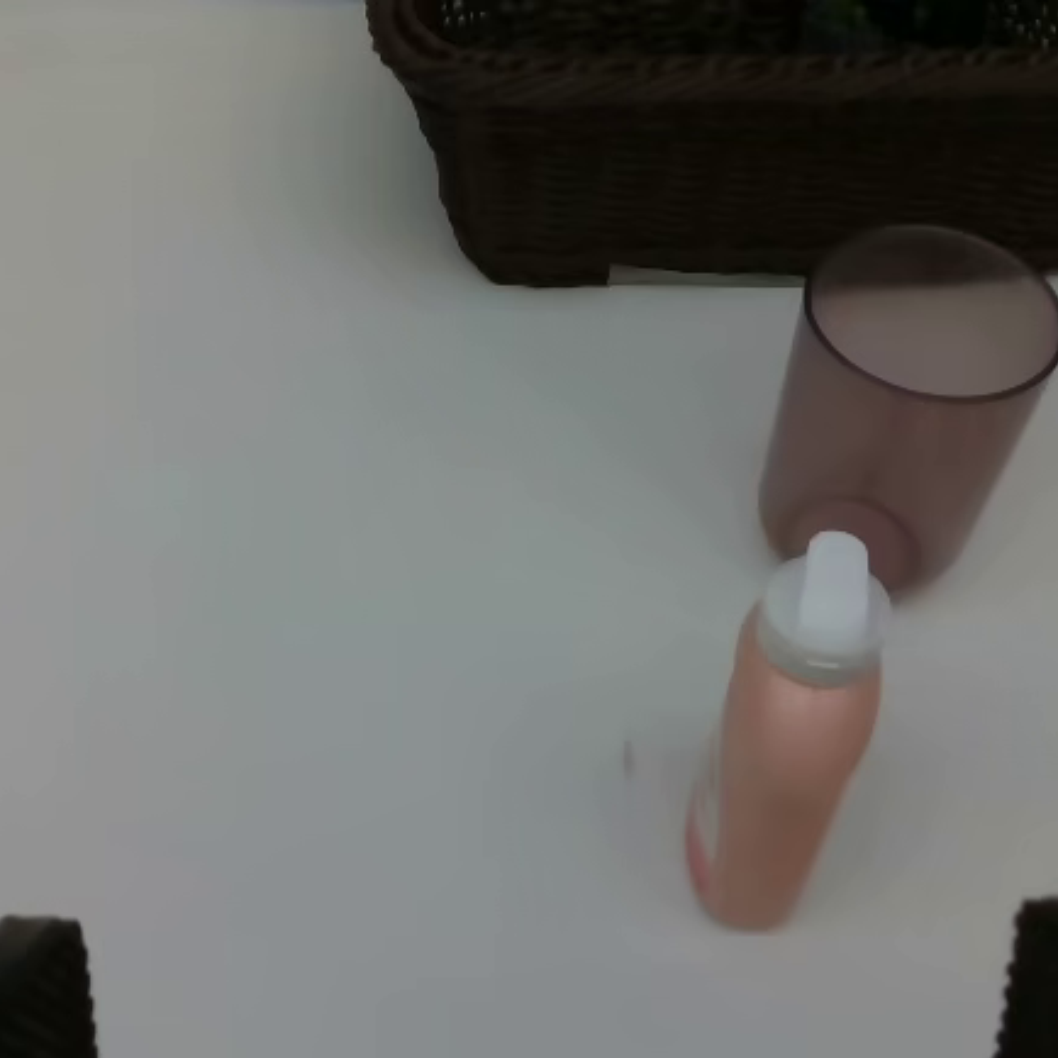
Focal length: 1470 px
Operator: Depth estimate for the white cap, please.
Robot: Around 32.0 centimeters
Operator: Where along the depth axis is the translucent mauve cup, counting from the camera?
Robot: Around 38.4 centimeters
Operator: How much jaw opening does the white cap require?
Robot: Around 2.7 centimeters
